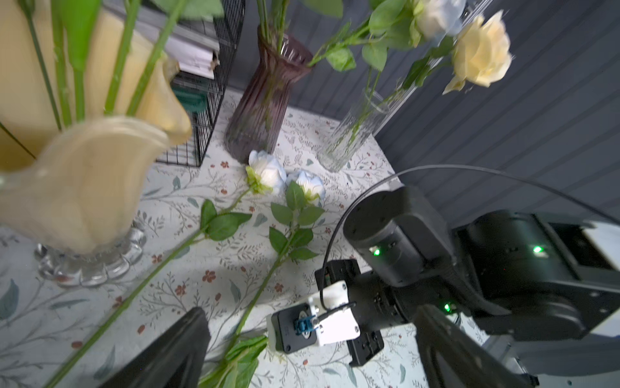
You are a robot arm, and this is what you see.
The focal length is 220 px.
(1) If the gripper must move toward the dark purple vase at x=253, y=130, should it shift right or left in the camera image?
Solution: Left
(2) Which direction, right or left, do you sweep the dark purple vase at x=253, y=130 to get it closer to the gripper, as the camera sees it?
Solution: Right
